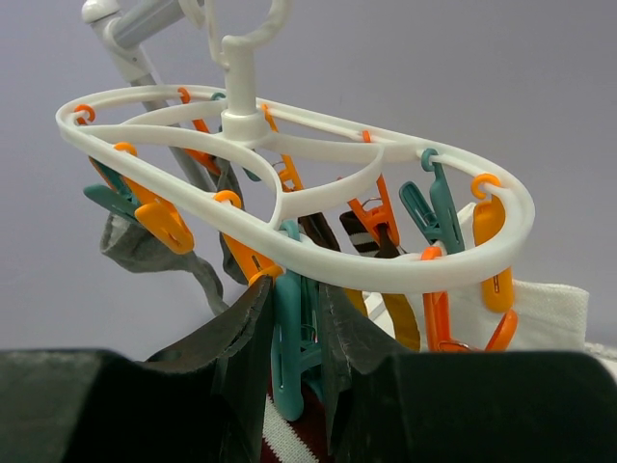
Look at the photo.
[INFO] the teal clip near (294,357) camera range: 14 cm
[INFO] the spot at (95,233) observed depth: 59 cm
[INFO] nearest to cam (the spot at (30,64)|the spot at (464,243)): The spot at (464,243)
